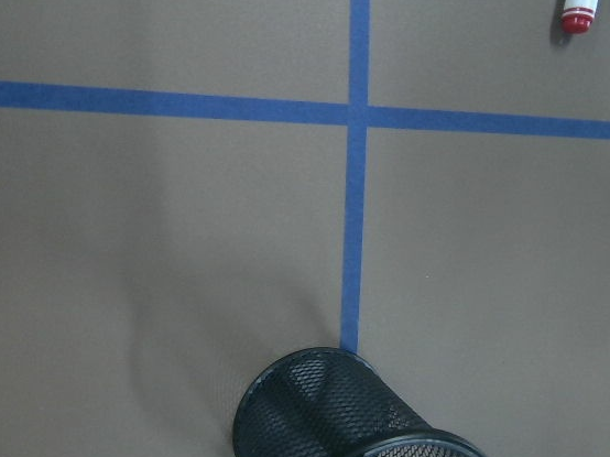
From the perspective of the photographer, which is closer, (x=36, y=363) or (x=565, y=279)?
(x=36, y=363)

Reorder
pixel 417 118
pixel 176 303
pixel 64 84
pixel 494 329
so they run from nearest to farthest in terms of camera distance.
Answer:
1. pixel 64 84
2. pixel 176 303
3. pixel 417 118
4. pixel 494 329

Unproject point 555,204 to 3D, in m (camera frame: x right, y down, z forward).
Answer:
(0.140, -0.014, 0.285)

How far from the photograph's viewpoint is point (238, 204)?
235 millimetres

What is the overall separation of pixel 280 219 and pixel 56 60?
113 mm

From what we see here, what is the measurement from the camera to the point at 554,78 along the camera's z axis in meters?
0.276

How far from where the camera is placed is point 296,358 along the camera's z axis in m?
0.246

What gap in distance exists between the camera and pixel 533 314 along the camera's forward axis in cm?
28.9

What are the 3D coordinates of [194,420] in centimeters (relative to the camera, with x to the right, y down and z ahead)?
(-5.2, 9.1, 23.9)

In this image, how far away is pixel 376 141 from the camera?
250 millimetres

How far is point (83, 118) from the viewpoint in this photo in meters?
0.213

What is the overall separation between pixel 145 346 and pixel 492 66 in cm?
21.9

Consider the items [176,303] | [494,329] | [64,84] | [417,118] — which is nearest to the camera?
[64,84]

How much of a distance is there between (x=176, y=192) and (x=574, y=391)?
25.9 centimetres

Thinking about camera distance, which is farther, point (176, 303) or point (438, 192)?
point (438, 192)

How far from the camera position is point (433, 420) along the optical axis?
0.913 feet

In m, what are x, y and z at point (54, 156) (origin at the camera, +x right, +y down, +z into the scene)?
(-0.102, -0.029, 0.211)

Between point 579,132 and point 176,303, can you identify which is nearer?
point 176,303

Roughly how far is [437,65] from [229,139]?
11.0 centimetres

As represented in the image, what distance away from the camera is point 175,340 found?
23.3 centimetres

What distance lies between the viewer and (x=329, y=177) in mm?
246

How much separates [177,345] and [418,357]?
0.126 metres

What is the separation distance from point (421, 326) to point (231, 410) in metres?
0.106
